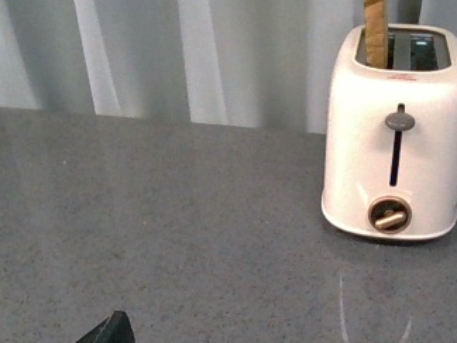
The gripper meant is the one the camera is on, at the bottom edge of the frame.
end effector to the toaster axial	348mm
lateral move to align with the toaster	Right 68mm
